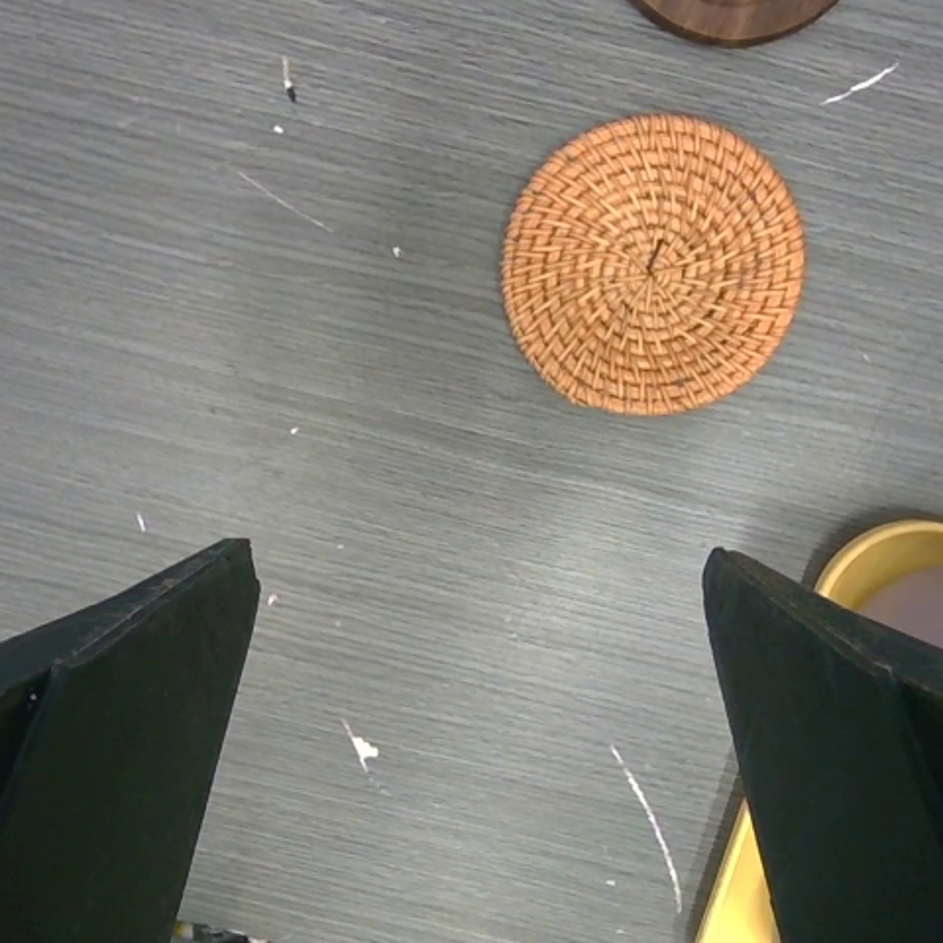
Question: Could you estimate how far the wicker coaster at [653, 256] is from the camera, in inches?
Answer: 10.0 in.

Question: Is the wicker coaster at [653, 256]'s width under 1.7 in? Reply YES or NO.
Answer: NO.

